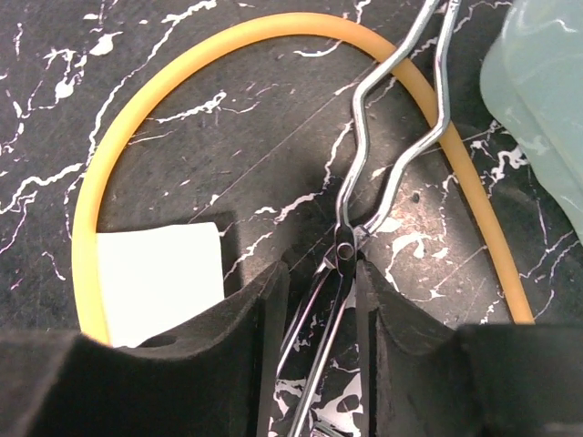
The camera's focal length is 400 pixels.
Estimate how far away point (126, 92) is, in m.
0.147
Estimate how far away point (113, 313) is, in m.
0.151
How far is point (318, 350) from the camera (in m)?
0.155
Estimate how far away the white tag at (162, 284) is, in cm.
15.5
